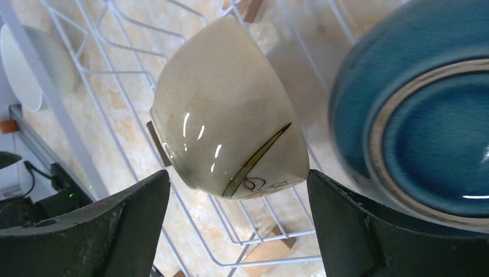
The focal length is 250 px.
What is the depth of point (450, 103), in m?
0.085
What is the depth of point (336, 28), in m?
0.178
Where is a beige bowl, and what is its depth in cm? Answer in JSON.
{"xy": [225, 133], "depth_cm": 11.3}
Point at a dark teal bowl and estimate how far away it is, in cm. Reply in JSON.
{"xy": [415, 115], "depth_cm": 9.0}
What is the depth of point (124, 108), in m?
0.347
